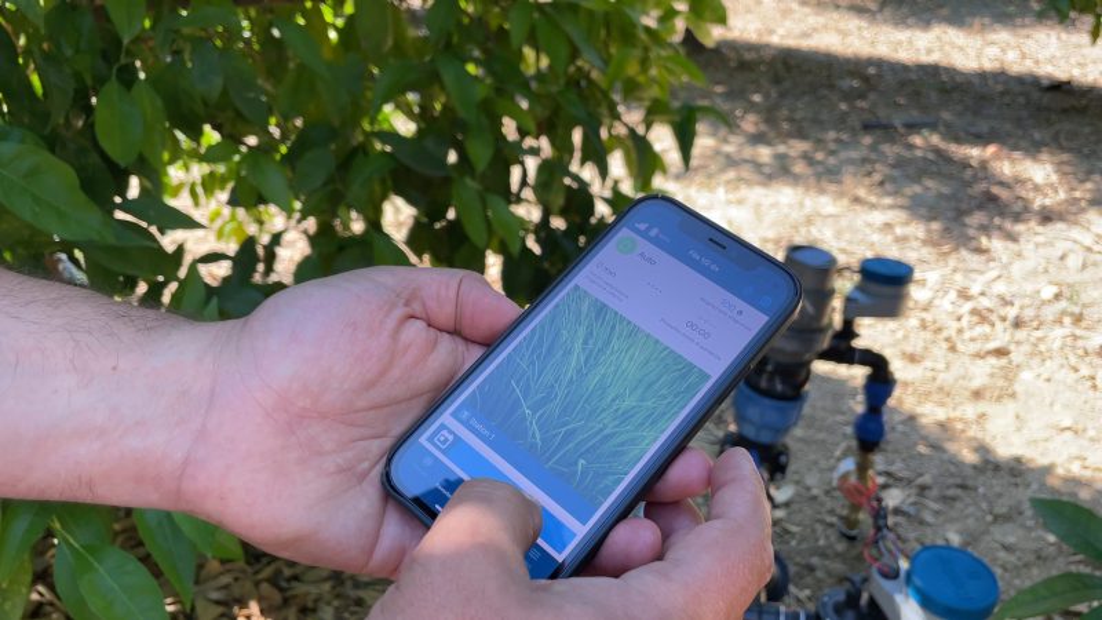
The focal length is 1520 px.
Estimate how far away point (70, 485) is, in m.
0.512
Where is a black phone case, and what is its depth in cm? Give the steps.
Pixel: (671, 447)
Edge pixels: (427, 525), (787, 269)
Apparent size = √((787 − 427)² + (525 − 269)²) = 442 px
Physical size ≈ 15.7 cm
Distance from the camera = focal length × physical size / apparent size = 1520 × 15.7 / 442 = 54.0 cm
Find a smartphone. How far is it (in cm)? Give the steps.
Pixel: (602, 378)
Edge pixels: (424, 522), (751, 245)
Apparent size = √((751 − 424)² + (522 − 245)²) = 429 px
Physical size ≈ 15.9 cm
Distance from the camera = focal length × physical size / apparent size = 1520 × 15.9 / 429 = 56.3 cm
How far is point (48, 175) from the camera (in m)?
0.500
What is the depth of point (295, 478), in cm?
53.6
